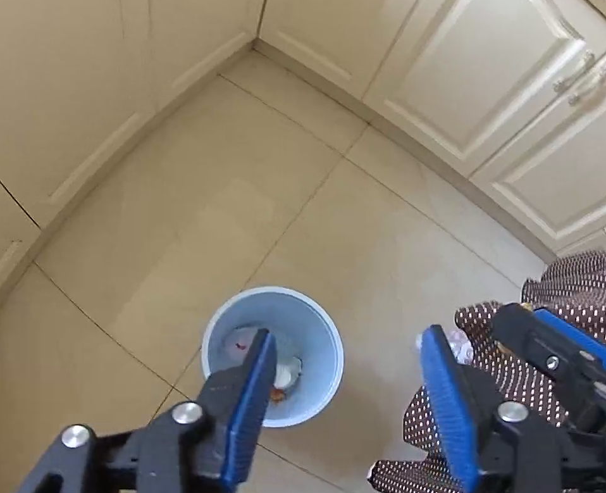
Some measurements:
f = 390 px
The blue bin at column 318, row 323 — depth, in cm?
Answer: 70.4 centimeters
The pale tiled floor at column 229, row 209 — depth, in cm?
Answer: 100.9 centimeters
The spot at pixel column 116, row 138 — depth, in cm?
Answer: 85.9 centimeters
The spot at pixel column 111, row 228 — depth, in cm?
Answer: 91.7 centimeters
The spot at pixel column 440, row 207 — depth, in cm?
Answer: 115.6 centimeters
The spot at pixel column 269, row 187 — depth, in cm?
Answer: 105.8 centimeters
